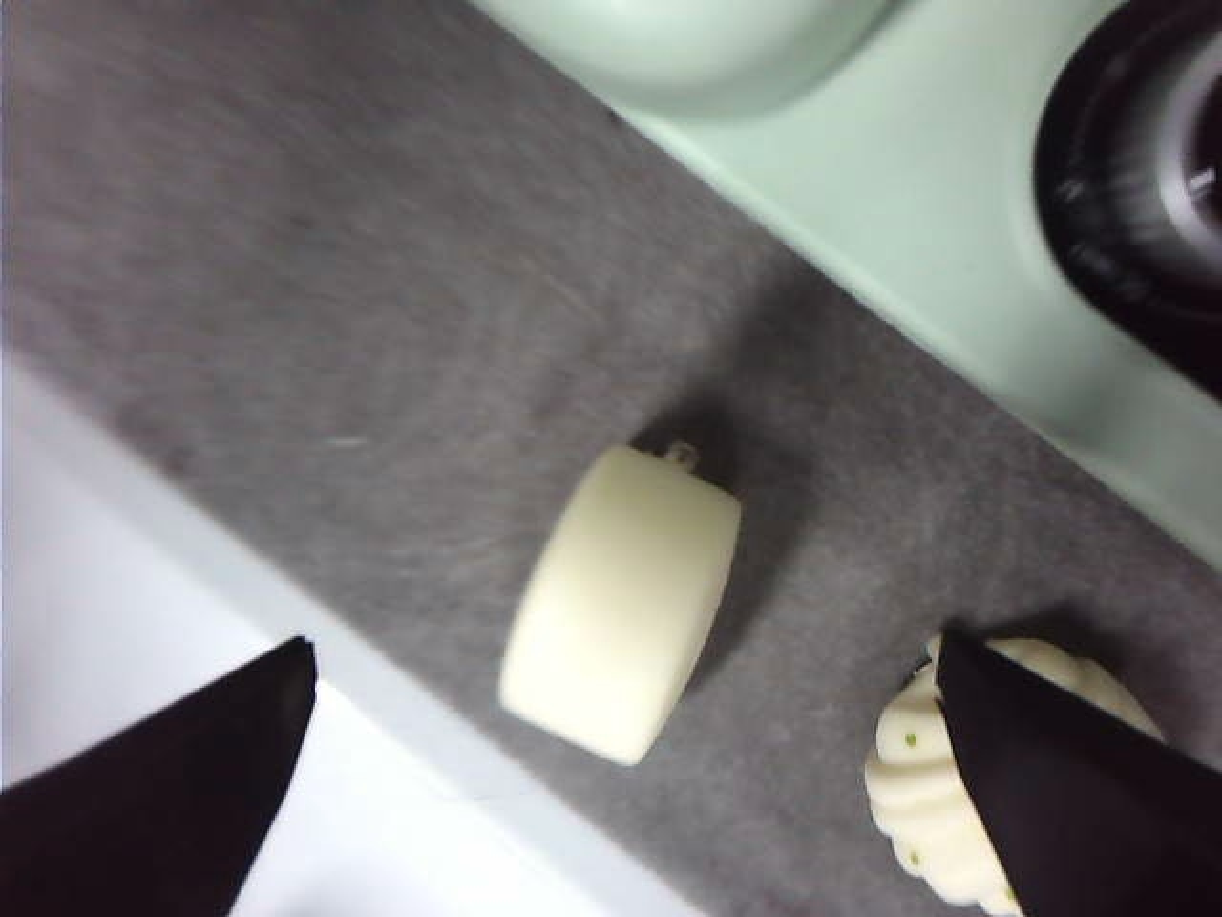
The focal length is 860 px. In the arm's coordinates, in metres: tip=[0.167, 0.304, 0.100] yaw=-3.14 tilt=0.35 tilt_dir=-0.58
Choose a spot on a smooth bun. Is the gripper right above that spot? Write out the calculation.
Smooth bun: at (625, 600)
Going straight down, the gripper lands at: (692, 576)
Gap right in the picture ≈ -0.012 m
Gap up in the picture ≈ -0.004 m
Picture right, in the arm's axes = (cos(yaw), sin(yaw)) = (cos(-3.14), sin(-3.14)) = (-1.000, -0.002)
Picture up, in the arm's axes = (-sin(yaw), cos(yaw)) = (0.002, -1.000)
Move = gap right × picture right + gap up × picture up = -0.012 × (-1.000, -0.002) + (-0.004) × (0.002, -1.000) = (0.012, 0.004) m
Target = tip + move = (0.167, 0.304) + (0.012, 0.004) = (0.179, 0.308) m
Distance to move = √(0.012² + 0.004²) = 0.013 m
Lined up (within 0.02 m)? 0.013 < 0.02, so yes
